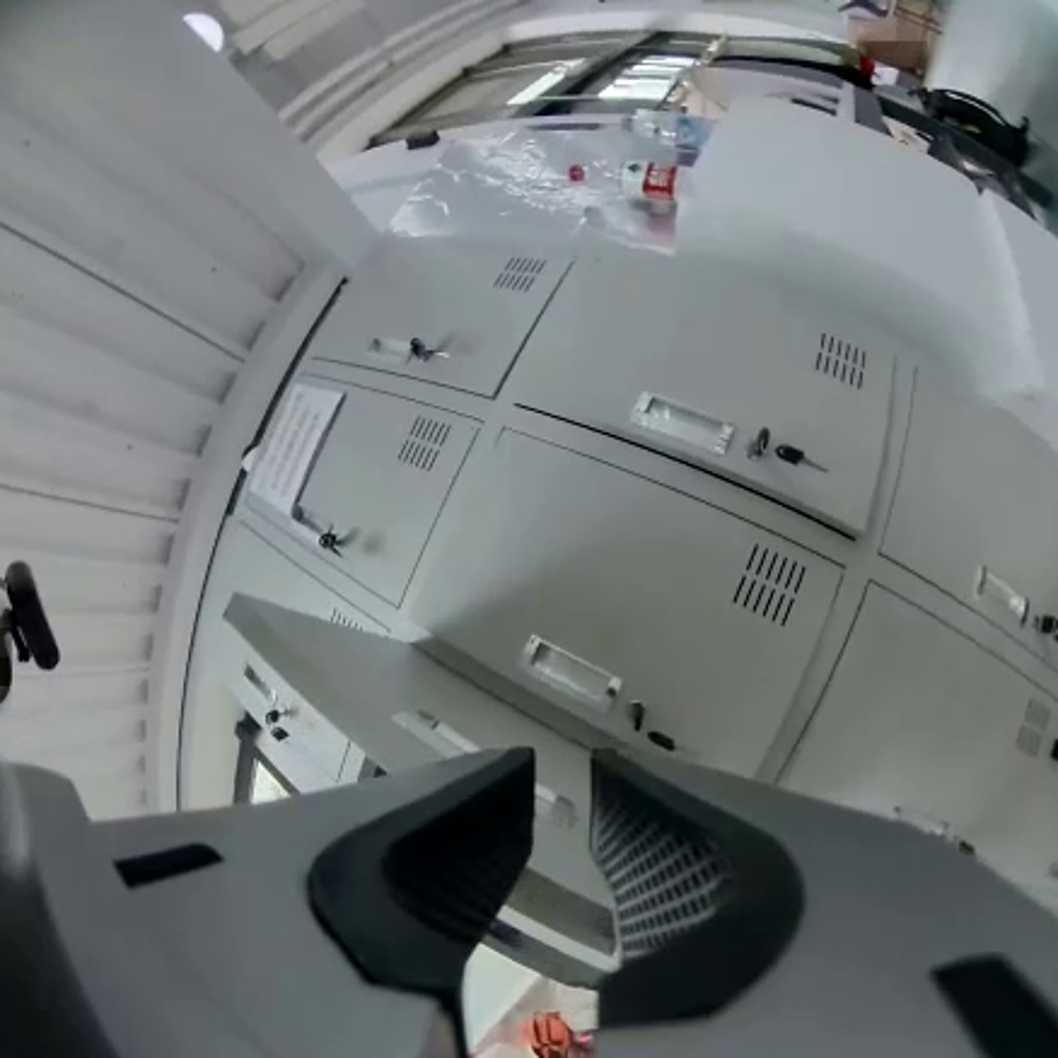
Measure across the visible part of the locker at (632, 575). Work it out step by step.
Real size ≈ 25.2 cm
Endpoints: (572, 713), (669, 492)
Apparent size = √((669 − 572)² + (713 − 492)²) = 241 px
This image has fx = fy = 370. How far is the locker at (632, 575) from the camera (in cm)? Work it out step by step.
Distance from the camera = focal length × real size / apparent size = 370 × 25.2 / 241 = 38.7 cm
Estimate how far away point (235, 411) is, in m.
1.076
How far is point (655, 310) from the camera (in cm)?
38.5
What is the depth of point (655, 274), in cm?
39.0
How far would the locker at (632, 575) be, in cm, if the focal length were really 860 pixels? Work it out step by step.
Distance from the camera = focal length × real size / apparent size = 860 × 25.2 / 241 = 89.9 cm
